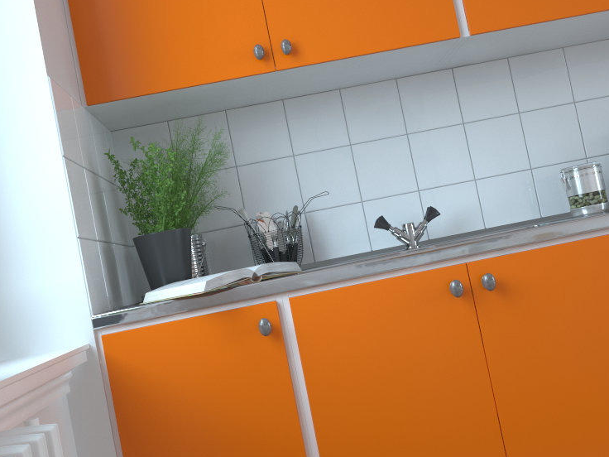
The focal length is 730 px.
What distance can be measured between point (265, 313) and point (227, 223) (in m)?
0.72

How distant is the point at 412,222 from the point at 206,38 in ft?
2.85

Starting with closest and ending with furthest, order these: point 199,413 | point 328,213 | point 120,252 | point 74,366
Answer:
point 74,366 → point 199,413 → point 120,252 → point 328,213

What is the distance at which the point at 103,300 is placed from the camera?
1.76 meters

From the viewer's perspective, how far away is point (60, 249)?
1.63m

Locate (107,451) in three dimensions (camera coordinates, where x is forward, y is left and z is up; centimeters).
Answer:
(161, 43, -49)

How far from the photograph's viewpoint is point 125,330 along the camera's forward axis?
64.2 inches

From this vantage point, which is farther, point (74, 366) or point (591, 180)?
point (591, 180)

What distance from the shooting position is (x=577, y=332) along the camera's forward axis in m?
1.68

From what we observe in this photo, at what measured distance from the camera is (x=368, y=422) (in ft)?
5.40

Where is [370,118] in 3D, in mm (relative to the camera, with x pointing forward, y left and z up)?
(2364, -212, 353)

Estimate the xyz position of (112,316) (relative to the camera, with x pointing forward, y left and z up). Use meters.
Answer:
(1.63, 0.43, -0.20)

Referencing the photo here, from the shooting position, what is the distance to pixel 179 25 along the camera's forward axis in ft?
6.51

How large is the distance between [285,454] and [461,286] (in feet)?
1.77

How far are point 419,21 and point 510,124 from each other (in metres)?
0.56

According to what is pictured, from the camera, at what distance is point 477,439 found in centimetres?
166

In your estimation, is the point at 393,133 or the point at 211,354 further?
the point at 393,133

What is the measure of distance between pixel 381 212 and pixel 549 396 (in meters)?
0.86

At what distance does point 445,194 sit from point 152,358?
1152 mm

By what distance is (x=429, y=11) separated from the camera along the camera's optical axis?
202cm

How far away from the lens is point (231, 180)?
7.64ft

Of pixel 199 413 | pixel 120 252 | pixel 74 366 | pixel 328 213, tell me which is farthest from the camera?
pixel 328 213

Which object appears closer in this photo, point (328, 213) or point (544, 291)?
point (544, 291)
